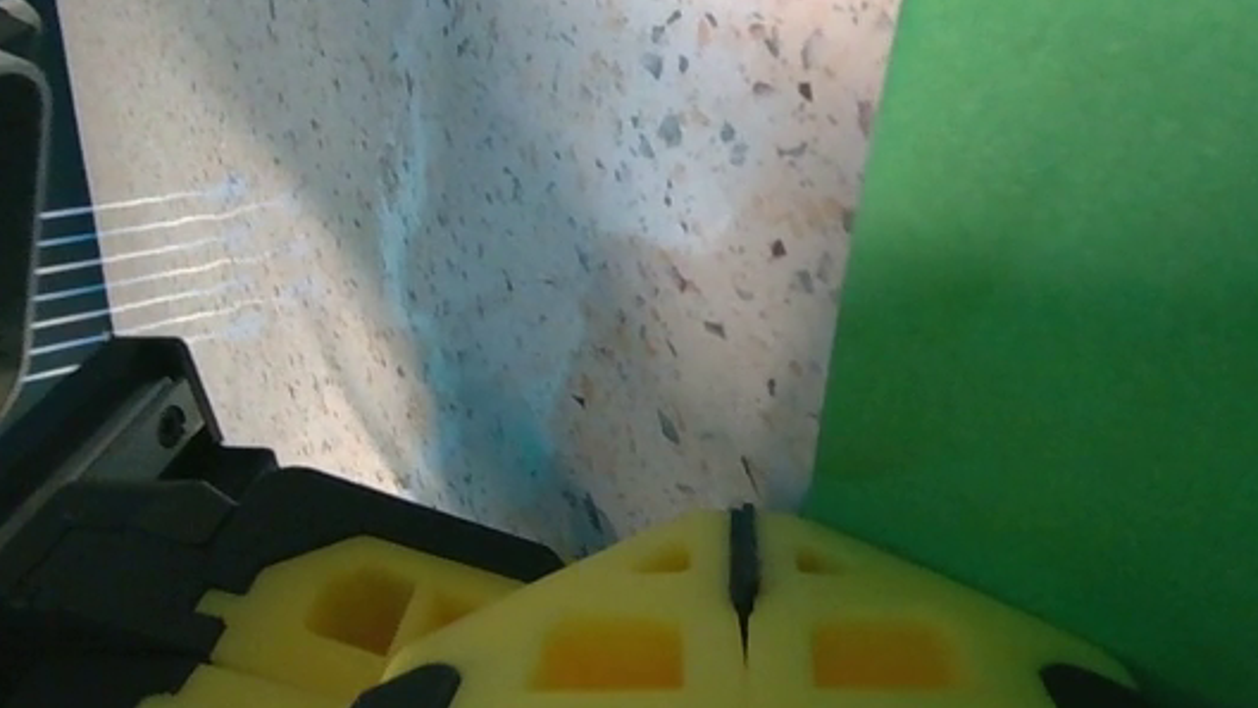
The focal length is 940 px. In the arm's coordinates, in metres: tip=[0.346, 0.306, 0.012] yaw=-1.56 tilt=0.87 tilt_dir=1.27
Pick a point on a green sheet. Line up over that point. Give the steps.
Green sheet: pixel (1163, 387)
Where the gripper would land: (771, 551)
Error right in the picture ~ 0.038 m
Error up in the picture ~ 0.031 m
Picture right, in the arm's axes = (cos(yaw), sin(yaw)) = (cos(-1.56), sin(-1.56)) = (0.011, -1.000)
Picture up, in the arm's axes = (-sin(yaw), cos(yaw)) = (1.000, 0.011)
Move = error right * picture right + error up * picture up = 0.038 * (0.011, -1.000) + 0.031 * (1.000, 0.011) = (0.031, -0.038) m
Goal = tip + move = (0.346, 0.306) + (0.031, -0.038) = (0.377, 0.268) m
Distance to move = sqrt(0.031**2 + (-0.038)**2) = 0.049 m
Lined up already (within 0.02 m)? 0.049 >= 0.02, so no
